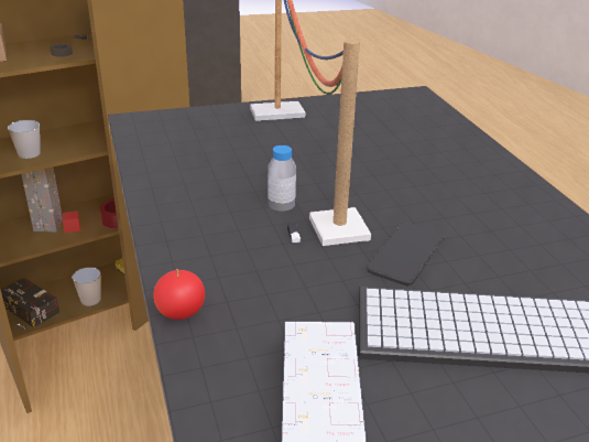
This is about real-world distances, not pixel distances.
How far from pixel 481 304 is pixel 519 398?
15.0 cm

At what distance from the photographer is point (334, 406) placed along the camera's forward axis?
710 millimetres

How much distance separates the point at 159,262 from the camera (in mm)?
983

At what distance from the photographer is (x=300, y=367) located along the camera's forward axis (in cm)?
75.7

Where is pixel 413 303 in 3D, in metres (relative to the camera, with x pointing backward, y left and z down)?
(-0.887, -0.158, 0.109)

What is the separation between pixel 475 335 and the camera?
83.6cm

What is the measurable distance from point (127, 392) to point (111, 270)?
593 millimetres

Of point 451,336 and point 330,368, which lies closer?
point 330,368

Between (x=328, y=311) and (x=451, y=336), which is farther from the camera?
(x=328, y=311)

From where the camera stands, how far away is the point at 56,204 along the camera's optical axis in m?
2.134

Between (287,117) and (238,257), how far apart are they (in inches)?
19.96

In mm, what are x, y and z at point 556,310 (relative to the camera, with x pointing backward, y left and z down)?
(-880, -348, 119)

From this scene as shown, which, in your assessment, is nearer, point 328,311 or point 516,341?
point 516,341

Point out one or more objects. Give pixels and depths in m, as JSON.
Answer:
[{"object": "keyboard", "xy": [499, 332], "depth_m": 0.842}, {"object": "box", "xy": [322, 396], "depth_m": 0.722}, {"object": "bottle", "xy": [281, 180], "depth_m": 1.079}]

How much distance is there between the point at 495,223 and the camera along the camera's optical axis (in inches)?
43.02

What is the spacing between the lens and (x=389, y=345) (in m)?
0.819

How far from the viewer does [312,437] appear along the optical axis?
2.218 ft

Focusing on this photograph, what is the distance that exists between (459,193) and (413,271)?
0.272 meters
